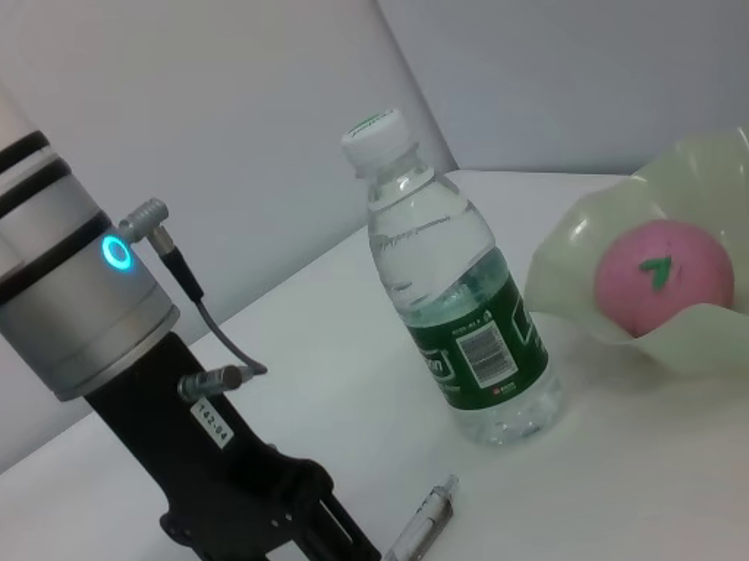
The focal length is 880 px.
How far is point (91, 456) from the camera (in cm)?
73.1
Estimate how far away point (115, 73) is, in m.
0.773
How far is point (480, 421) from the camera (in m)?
0.456
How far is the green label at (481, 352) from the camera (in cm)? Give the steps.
True span ≈ 5.6 cm
Edge pixels: (433, 376), (534, 326)
Apparent span = √((534 − 433)² + (376 − 326)²) = 113 px
Distance = focal length × true span ÷ apparent span = 880 × 5.6 ÷ 113 = 43.6 cm
